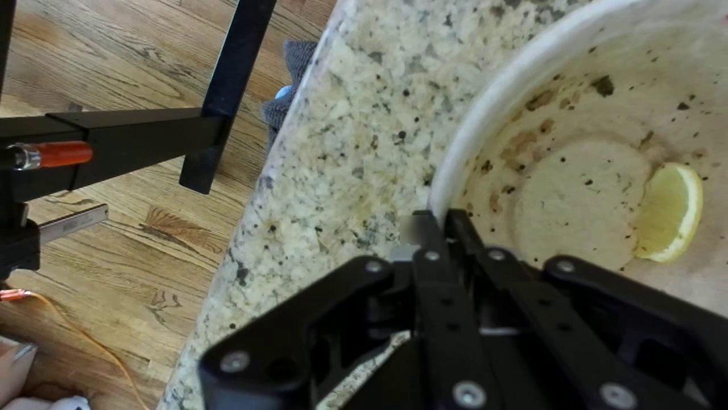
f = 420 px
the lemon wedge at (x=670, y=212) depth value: 21 centimetres.
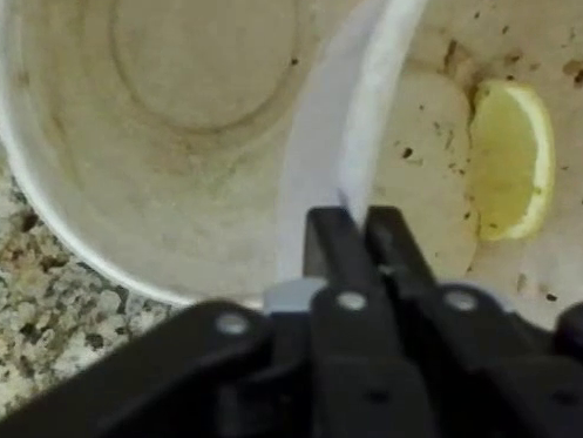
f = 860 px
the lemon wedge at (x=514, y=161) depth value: 24 centimetres.
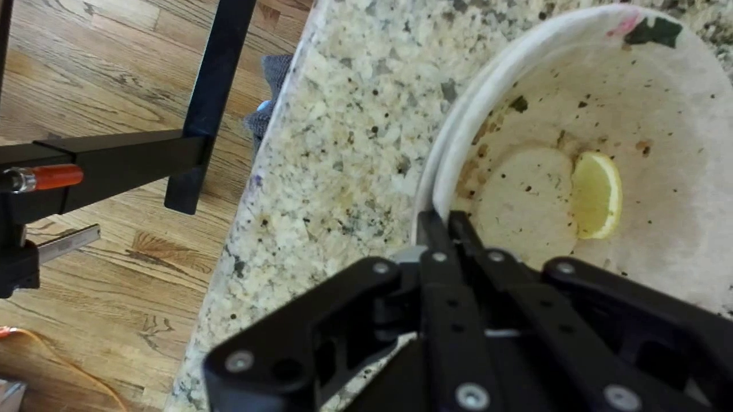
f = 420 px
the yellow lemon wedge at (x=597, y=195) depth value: 23 centimetres.
